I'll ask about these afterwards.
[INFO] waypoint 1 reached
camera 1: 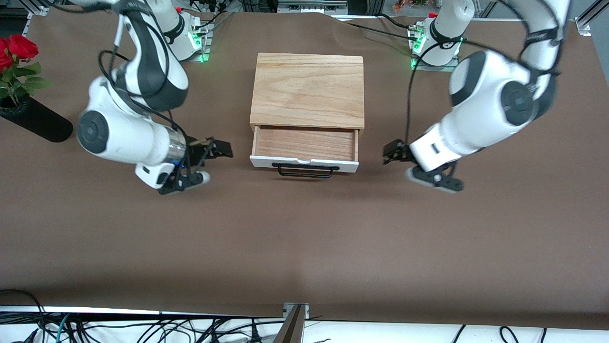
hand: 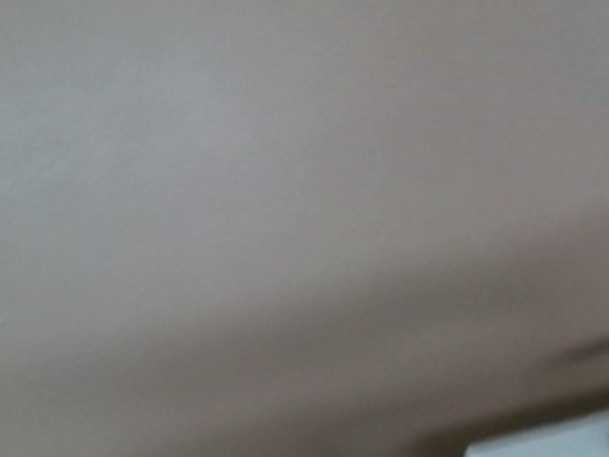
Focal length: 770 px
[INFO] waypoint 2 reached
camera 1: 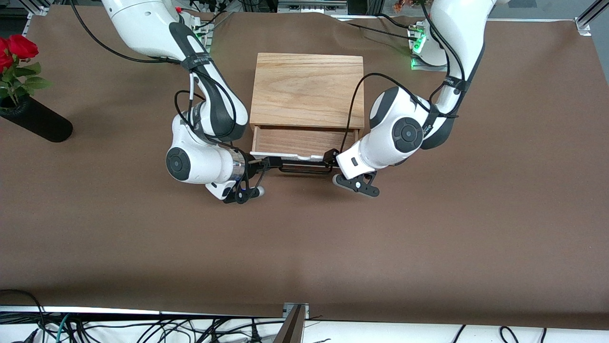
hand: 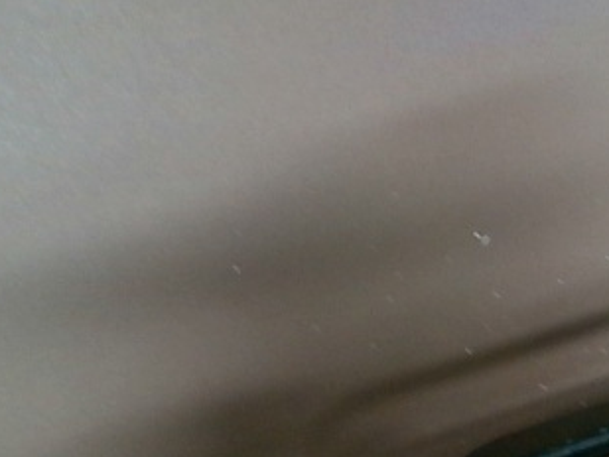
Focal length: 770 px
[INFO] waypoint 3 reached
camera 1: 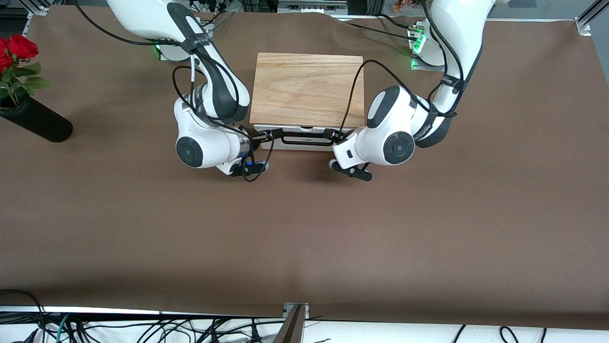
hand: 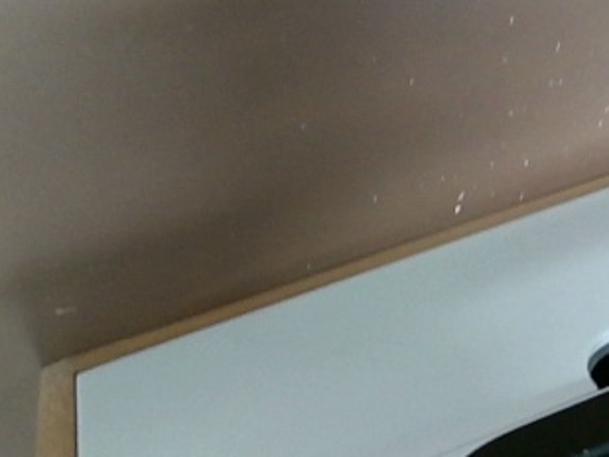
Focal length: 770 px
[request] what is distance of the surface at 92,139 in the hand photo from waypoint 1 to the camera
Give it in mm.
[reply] 413
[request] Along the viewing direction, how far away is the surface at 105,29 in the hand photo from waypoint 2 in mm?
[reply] 275
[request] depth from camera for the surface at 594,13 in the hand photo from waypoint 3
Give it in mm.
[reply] 284
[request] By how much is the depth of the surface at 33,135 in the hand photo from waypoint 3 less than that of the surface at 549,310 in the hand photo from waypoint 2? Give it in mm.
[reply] 75
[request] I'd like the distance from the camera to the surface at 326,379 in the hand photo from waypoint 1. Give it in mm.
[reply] 432
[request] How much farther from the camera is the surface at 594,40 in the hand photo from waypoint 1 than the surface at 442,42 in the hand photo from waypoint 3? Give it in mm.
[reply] 178
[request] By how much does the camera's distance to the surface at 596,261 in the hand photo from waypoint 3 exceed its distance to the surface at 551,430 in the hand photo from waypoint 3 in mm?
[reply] 114
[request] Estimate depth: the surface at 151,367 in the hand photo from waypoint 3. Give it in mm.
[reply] 273
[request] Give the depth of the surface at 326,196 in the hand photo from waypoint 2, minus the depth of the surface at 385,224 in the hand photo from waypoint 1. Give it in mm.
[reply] -139
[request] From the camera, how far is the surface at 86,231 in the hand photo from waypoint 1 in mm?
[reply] 413
